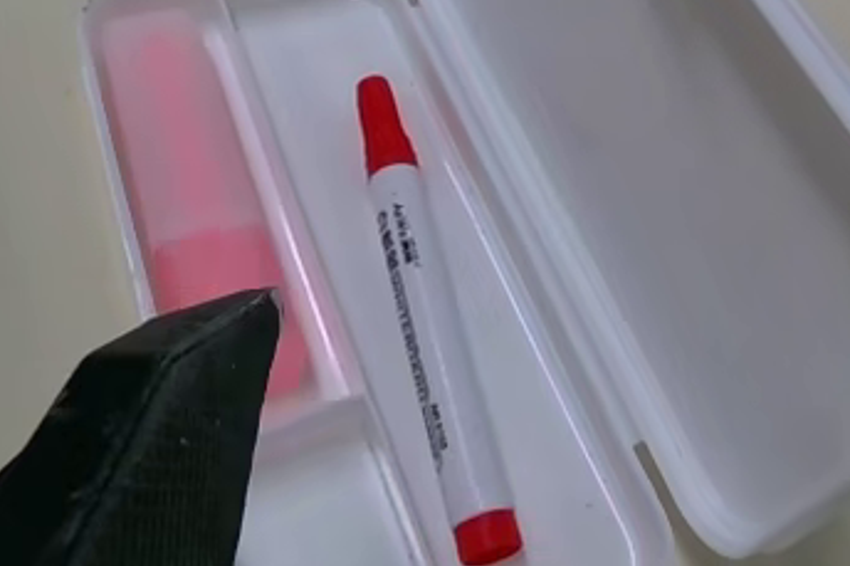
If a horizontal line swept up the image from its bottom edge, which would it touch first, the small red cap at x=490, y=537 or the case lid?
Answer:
The small red cap
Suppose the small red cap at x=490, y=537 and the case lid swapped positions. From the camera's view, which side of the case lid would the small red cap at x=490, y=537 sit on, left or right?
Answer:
Right
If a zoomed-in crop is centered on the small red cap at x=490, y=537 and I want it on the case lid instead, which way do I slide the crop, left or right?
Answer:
Right
